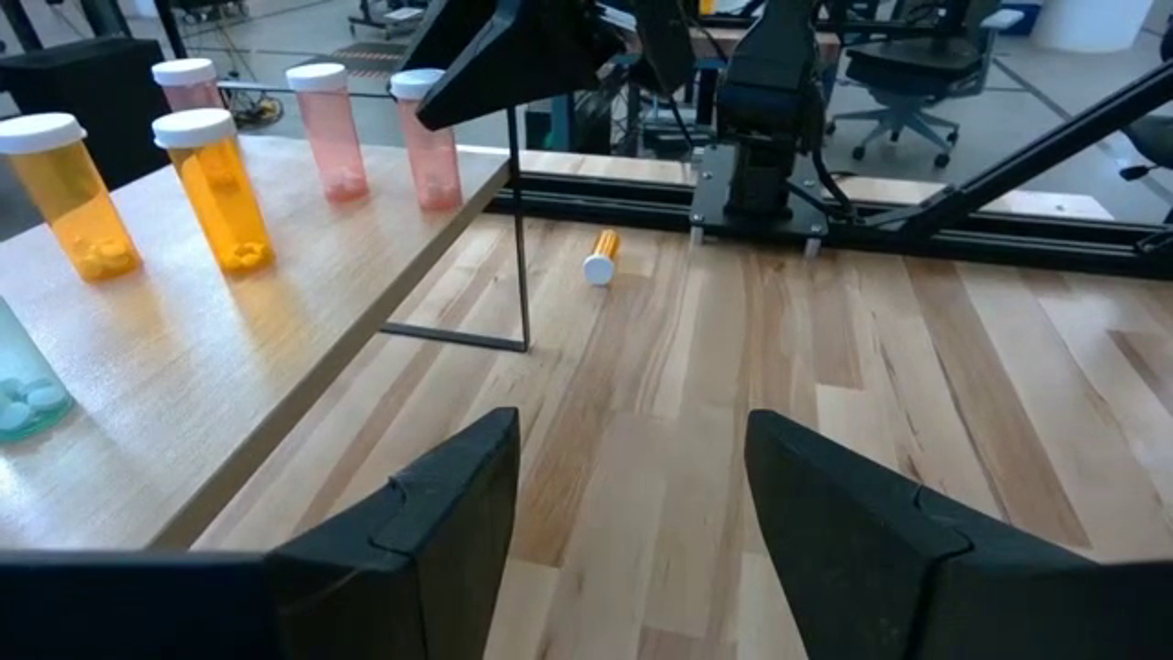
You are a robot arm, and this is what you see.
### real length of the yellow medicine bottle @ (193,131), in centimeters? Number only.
6.4

